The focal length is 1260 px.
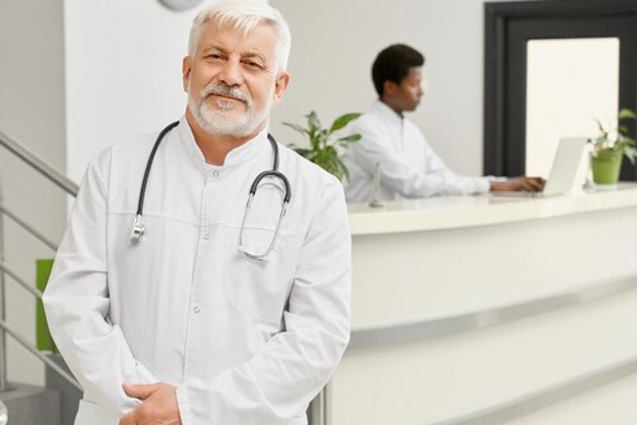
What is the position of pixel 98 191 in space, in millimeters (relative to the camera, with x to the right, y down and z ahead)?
(-421, -40, 2396)

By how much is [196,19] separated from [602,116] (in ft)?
16.4

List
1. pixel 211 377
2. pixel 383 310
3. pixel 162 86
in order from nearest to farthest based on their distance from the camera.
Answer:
pixel 211 377, pixel 383 310, pixel 162 86

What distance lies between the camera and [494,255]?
4.35 metres

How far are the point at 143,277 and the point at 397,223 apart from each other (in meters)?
1.56

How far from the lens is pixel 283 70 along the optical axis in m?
2.47

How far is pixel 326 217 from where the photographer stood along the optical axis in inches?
95.1

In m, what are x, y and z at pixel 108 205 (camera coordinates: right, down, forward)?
(-0.40, -0.01, 2.39)

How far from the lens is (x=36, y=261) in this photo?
14.4 ft

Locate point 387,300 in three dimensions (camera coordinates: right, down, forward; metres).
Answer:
(0.21, 0.27, 3.87)

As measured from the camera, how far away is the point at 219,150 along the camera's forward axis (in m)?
2.42

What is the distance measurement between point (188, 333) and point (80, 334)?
0.20 m

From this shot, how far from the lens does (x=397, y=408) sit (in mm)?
3949

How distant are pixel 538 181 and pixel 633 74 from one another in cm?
230

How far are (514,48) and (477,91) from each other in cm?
32

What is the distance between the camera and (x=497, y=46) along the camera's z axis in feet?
23.3

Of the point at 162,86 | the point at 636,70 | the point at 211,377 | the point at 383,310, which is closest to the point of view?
the point at 211,377

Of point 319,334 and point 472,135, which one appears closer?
point 319,334

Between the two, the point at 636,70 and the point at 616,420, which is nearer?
the point at 616,420

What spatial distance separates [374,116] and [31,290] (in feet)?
6.20

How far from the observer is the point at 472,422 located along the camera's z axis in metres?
4.20

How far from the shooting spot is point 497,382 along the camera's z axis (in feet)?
14.4

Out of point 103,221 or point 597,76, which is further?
point 597,76
